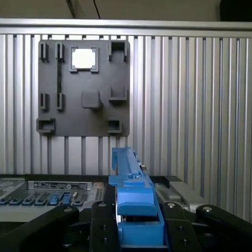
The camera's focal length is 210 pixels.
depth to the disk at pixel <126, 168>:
7 in
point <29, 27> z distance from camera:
19 in
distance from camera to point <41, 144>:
18 in
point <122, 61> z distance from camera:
19 in
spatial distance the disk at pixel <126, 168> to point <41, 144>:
14 in
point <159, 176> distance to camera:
19 in
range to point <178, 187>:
16 in
